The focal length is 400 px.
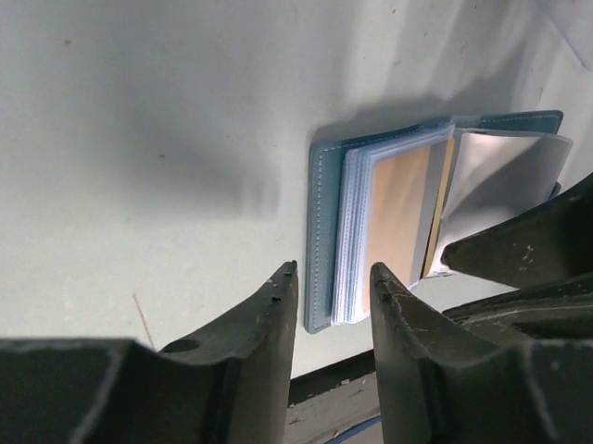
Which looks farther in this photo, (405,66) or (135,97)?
(405,66)

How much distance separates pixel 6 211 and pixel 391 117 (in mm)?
138

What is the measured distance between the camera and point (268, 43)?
12.5 cm

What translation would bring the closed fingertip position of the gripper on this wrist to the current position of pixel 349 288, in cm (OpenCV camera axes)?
(1.2, 1.3, 4.2)

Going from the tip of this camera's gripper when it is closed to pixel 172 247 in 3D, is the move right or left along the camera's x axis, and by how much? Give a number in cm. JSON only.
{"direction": "left", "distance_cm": 5.6}

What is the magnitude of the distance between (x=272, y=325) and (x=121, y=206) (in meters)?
0.064

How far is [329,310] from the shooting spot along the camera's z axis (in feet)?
0.675

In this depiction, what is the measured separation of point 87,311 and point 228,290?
4.9 cm

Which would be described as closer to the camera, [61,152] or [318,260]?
[61,152]

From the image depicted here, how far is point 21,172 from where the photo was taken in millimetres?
106

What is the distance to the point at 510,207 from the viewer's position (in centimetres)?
22.1

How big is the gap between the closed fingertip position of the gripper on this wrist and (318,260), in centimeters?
3.7

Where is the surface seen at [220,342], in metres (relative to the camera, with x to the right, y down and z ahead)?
(-0.014, 0.023, 0.079)

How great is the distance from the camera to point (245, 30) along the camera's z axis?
0.120m

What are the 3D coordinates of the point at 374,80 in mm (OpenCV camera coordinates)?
(31, -56, 156)

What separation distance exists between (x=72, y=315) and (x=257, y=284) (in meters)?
0.066

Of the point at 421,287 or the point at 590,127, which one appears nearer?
the point at 421,287

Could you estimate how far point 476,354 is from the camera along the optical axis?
66 millimetres

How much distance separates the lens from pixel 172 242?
5.48 inches

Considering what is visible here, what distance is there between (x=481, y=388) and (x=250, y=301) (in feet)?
0.239

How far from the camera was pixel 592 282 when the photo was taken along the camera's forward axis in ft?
0.436

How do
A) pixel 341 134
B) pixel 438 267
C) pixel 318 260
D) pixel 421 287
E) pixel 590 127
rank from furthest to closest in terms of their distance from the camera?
1. pixel 590 127
2. pixel 421 287
3. pixel 438 267
4. pixel 318 260
5. pixel 341 134

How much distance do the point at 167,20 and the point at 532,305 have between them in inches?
6.05

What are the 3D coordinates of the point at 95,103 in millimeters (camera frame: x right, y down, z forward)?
(-51, -31, 108)

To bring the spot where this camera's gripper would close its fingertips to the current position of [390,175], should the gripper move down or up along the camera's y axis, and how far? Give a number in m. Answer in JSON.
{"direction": "up", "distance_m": 0.040}

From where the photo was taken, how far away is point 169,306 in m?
0.151

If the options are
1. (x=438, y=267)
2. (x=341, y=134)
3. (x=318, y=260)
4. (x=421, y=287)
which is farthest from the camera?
(x=421, y=287)
